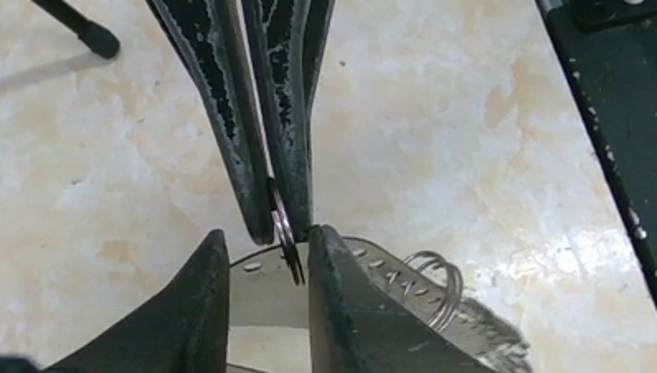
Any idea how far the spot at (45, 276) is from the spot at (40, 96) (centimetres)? 13.2 cm.
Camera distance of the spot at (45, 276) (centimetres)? 41.1 cm.
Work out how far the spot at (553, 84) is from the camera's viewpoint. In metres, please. 0.427 m.
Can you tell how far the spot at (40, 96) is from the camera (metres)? 0.470 m.
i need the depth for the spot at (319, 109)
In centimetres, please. 43.9 cm.
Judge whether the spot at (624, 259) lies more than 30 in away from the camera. No.
